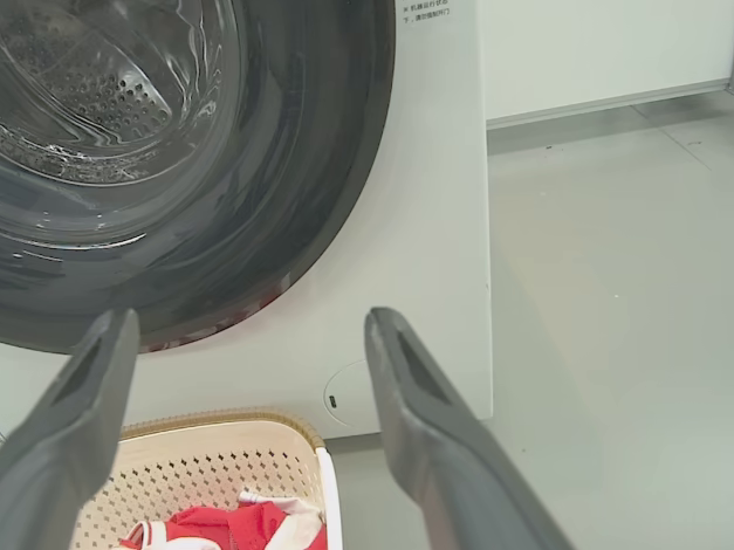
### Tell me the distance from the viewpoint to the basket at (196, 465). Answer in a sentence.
Its depth is about 51.1 centimeters.

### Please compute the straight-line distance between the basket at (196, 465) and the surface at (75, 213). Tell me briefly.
Roughly 25.1 centimeters in a straight line.

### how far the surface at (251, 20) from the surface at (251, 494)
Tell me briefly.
Best guess: 40.3 centimeters.

